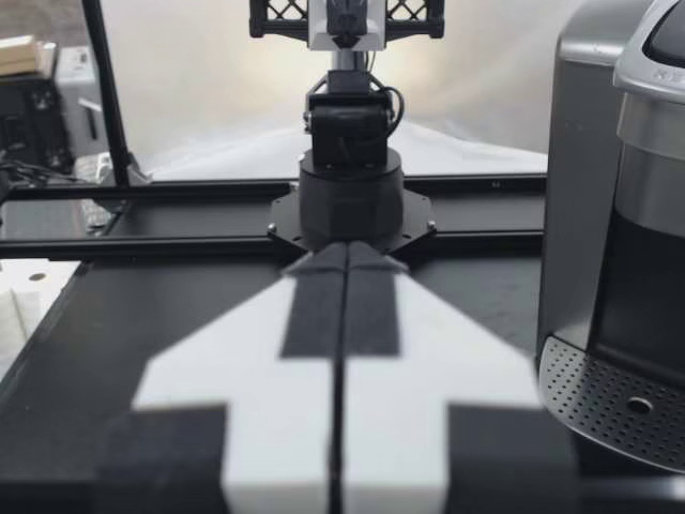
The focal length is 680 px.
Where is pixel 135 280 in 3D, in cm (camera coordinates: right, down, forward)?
(-22.6, 1.4, 75.8)

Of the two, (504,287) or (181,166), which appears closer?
(504,287)

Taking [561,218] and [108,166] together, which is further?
[108,166]

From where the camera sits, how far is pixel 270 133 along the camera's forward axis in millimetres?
1136

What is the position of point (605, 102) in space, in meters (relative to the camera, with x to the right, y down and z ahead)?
(0.188, -0.117, 0.482)

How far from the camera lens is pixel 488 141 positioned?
1111 mm

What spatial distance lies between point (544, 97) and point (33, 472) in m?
0.86

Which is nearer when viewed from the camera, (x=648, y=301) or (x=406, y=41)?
(x=648, y=301)

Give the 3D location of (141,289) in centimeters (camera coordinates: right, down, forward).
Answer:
(-21.4, 2.5, 74.0)

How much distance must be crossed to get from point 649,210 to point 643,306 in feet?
0.48

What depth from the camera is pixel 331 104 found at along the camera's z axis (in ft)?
2.43

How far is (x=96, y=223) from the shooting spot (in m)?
0.92

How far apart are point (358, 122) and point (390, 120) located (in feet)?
0.15

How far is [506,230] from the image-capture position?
32.21 inches

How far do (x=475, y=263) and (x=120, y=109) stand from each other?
60.3 cm

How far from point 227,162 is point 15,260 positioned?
385 mm

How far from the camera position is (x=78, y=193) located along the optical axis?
3.220 feet

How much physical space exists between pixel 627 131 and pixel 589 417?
22.4 cm

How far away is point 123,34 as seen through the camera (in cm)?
99.9

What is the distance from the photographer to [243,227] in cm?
88.1

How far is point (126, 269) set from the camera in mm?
780

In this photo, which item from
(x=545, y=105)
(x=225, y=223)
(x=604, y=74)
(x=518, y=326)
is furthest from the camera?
(x=545, y=105)

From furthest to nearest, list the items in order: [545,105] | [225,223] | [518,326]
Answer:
[545,105] → [225,223] → [518,326]
